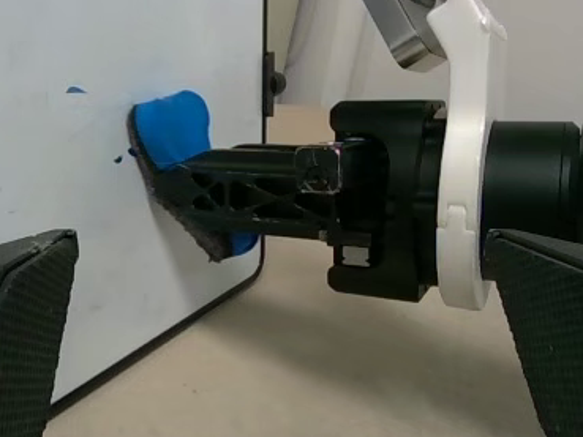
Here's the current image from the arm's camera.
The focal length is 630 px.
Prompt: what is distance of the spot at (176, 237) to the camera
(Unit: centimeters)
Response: That's 24.7 cm.

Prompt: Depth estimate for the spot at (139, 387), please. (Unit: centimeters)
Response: About 22.7 cm.

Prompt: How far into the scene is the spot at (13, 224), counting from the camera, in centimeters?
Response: About 17.6 cm from the camera.

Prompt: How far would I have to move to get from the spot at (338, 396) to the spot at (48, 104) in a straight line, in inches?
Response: About 5.9 in apart.

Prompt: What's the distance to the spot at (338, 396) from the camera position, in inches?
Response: I'd estimate 9.6 in.

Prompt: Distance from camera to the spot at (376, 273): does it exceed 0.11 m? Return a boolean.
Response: true

